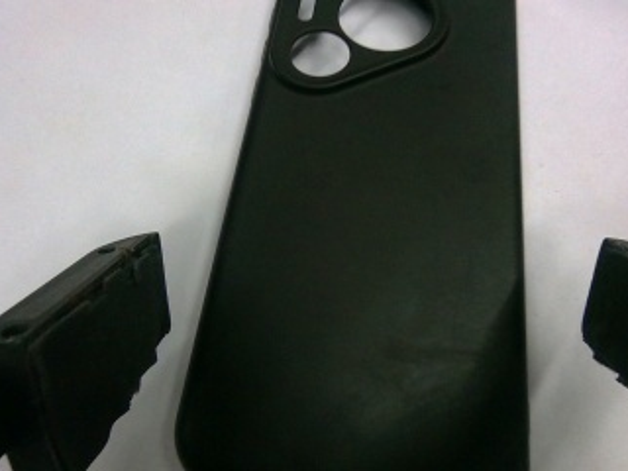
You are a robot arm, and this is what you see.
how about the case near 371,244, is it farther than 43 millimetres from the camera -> yes
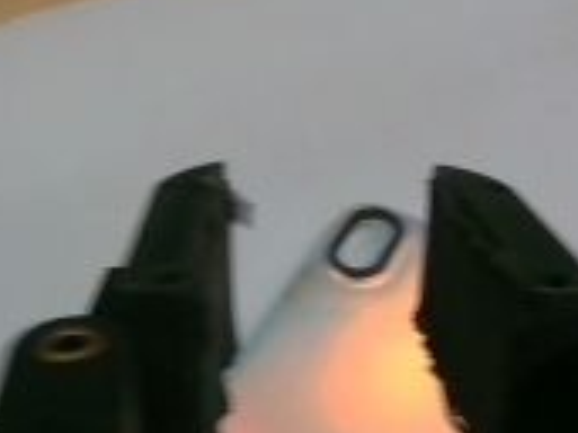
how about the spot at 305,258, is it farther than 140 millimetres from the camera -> yes
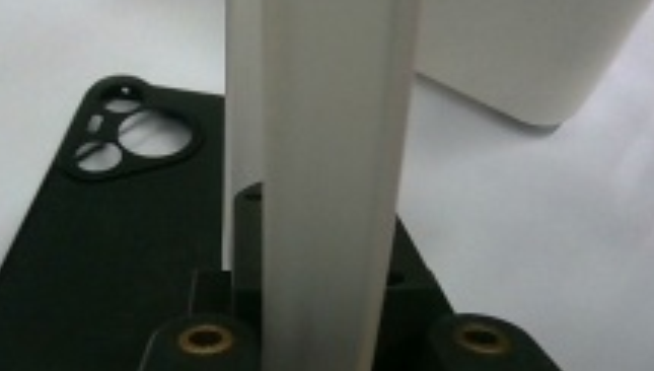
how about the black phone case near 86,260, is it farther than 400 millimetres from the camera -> no
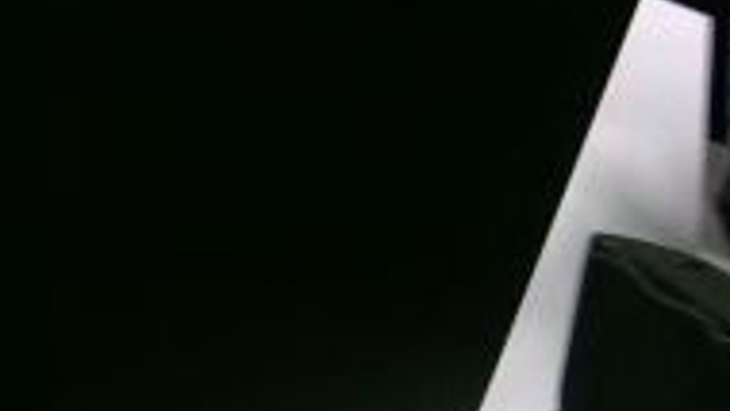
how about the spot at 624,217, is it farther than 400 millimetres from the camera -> no
